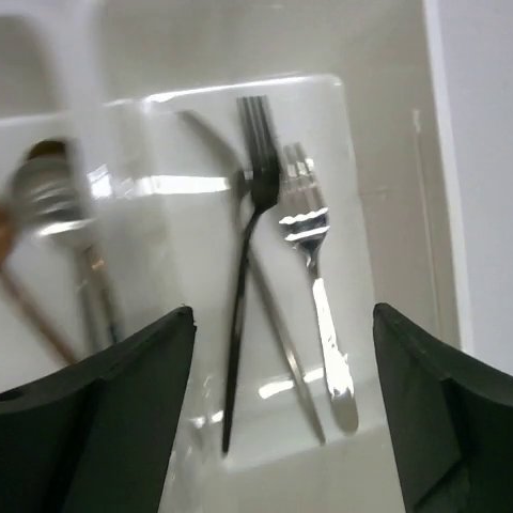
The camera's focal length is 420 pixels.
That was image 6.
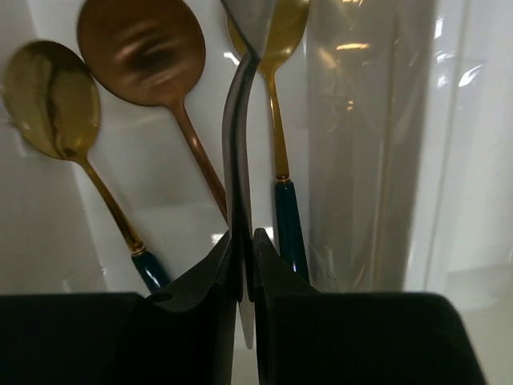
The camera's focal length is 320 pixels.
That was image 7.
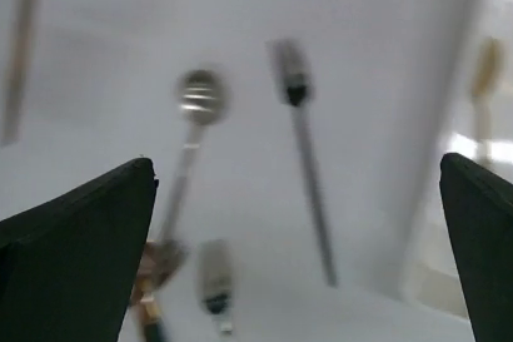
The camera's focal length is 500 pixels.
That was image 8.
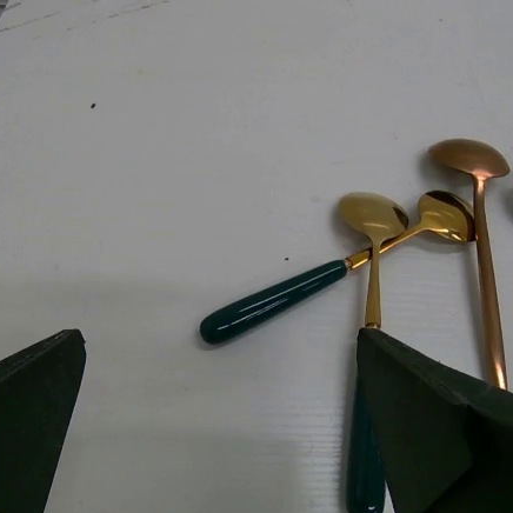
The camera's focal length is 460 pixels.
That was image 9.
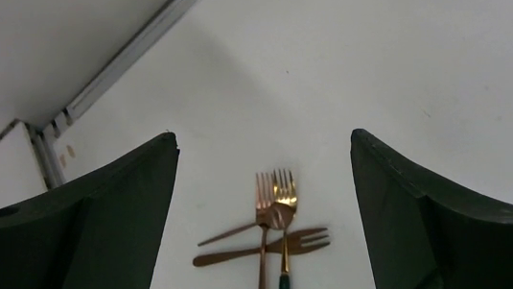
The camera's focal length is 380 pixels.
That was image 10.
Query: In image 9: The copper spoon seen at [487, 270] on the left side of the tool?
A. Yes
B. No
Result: B
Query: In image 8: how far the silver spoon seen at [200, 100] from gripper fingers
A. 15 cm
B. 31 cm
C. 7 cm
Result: B
